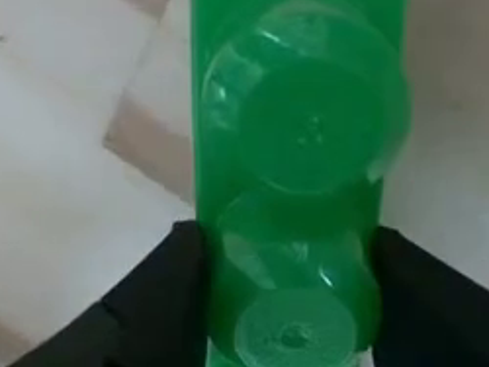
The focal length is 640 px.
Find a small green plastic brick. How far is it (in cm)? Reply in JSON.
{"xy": [298, 22], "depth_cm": 8.1}
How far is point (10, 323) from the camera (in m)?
0.185
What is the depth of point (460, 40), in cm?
11.4
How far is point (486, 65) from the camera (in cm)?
11.4
